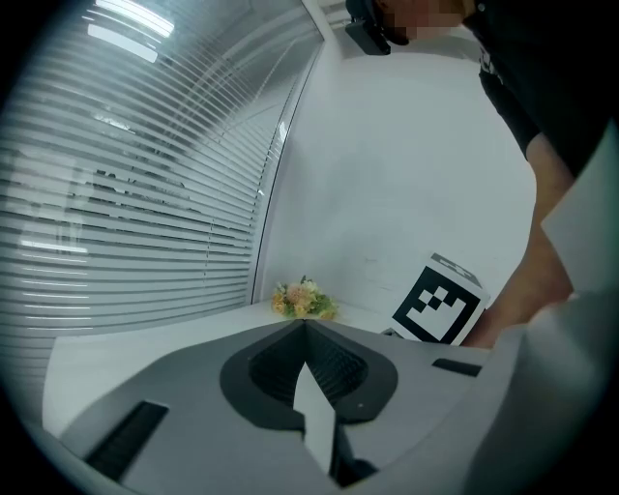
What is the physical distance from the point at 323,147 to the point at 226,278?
2.337 ft

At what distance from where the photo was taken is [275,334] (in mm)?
78

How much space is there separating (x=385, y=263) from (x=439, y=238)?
0.776ft

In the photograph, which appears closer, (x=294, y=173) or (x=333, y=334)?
(x=333, y=334)

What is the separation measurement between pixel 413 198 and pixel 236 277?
701 millimetres

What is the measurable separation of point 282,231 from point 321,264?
0.240 metres

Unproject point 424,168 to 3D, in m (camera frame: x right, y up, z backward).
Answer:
(0.472, 0.320, -0.460)

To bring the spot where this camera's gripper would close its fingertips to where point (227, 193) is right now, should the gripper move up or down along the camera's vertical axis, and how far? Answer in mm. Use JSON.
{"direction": "up", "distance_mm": 197}

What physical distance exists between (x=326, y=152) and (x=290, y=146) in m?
0.216

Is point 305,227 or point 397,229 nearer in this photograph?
point 397,229

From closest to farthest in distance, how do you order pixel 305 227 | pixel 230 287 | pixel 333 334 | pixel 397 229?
pixel 333 334 → pixel 230 287 → pixel 397 229 → pixel 305 227

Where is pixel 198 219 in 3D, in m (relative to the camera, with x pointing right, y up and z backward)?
(-0.258, 0.064, -0.294)

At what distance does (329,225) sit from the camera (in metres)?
0.648

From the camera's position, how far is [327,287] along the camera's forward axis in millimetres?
659

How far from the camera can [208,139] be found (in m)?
0.262

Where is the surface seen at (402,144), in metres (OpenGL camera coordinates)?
(0.411, 0.447, -0.491)

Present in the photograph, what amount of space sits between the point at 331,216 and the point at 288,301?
0.403 meters

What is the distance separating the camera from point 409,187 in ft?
1.621

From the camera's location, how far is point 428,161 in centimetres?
44.7

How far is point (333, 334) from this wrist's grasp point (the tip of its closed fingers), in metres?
0.032

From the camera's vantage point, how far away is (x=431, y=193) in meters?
0.452

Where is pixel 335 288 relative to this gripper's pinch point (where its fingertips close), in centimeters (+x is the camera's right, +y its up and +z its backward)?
(11.4, -13.6, -53.4)

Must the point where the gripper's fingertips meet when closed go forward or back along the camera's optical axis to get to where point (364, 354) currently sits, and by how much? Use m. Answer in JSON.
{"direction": "back", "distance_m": 0.054}

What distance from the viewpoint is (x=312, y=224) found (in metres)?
0.681

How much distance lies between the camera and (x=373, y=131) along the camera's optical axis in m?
0.543

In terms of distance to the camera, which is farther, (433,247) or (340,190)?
(340,190)

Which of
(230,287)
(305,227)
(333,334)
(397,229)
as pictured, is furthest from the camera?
(305,227)
